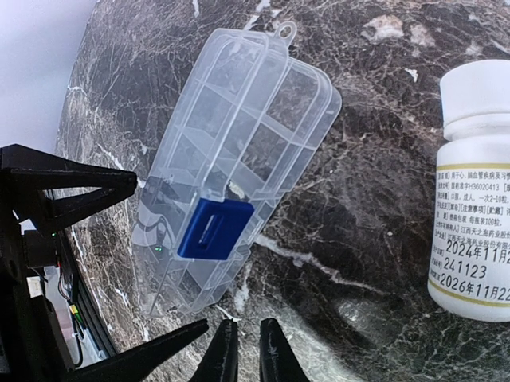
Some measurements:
[request] Give the coordinates of the white pill bottle relative to where the fingertips meet when the gripper is closed, in mm, camera axes x right, y down, z forward.
[reply] [47, -37, -50]
[request] What is the vector from the point where the gripper's fingertips close together to the blue latch? Camera axes: x right, y down, z forward. Unit: mm.
[reply] [-11, -40, -2]
